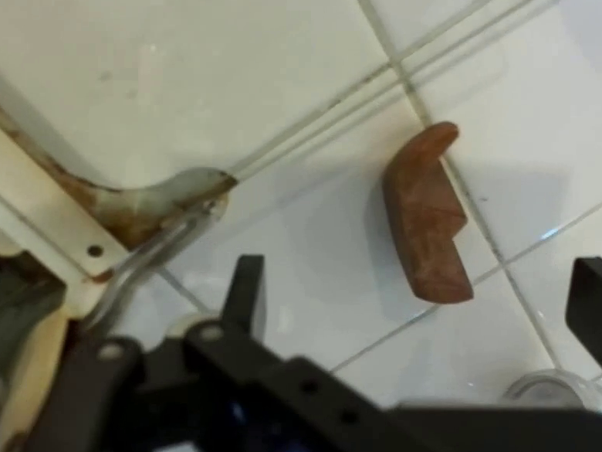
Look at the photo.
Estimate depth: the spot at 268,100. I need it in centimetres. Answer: 18.7
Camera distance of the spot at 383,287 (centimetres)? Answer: 24.0
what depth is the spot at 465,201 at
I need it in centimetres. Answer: 22.6
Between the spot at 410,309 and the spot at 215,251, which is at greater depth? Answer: spot at 410,309
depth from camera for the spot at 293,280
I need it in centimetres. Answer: 22.9
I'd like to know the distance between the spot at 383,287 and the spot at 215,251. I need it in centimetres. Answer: 7.4
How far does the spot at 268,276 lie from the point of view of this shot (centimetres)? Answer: 22.5
